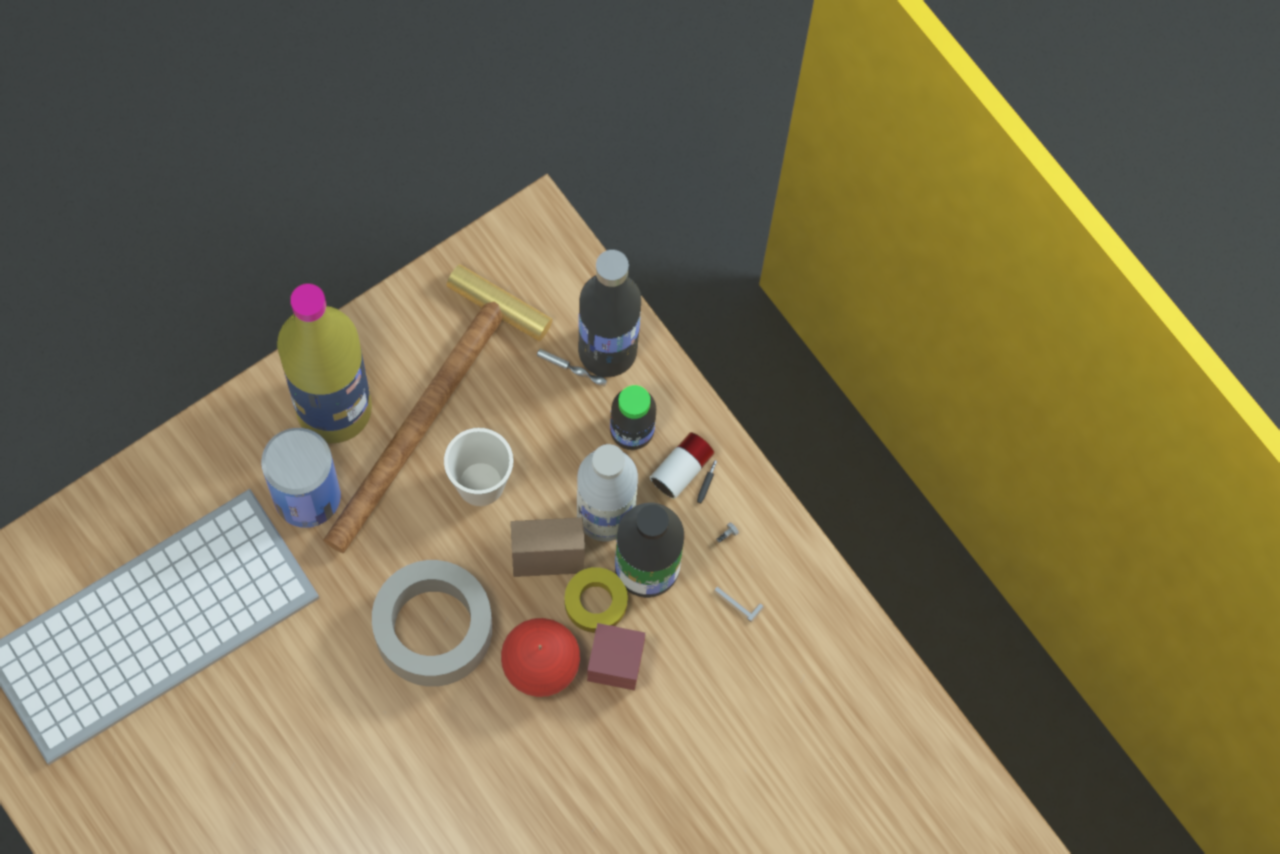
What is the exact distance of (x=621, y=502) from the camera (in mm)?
2581

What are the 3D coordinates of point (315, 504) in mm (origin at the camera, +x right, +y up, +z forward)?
(-311, -74, 2625)

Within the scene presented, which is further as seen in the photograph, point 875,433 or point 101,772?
point 875,433

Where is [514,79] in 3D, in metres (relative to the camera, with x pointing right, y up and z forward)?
(-0.174, 0.483, 3.806)

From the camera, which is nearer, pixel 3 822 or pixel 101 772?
pixel 101 772

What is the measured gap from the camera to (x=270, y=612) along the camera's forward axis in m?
2.648

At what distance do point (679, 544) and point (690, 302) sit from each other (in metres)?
1.168

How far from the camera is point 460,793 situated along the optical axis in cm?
261.5

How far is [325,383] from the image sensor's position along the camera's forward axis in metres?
2.550

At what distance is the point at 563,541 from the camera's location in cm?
260.3

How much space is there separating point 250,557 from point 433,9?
137.4 cm

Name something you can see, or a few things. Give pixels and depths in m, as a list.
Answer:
- keyboard [150,625]: 2.640 m

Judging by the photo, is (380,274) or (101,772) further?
(380,274)

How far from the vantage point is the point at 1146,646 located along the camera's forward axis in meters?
3.222

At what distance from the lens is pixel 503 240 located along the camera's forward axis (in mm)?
2794

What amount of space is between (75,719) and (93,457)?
1052 mm

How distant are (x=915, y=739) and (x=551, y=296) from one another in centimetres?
57.6

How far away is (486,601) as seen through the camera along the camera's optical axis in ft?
8.613
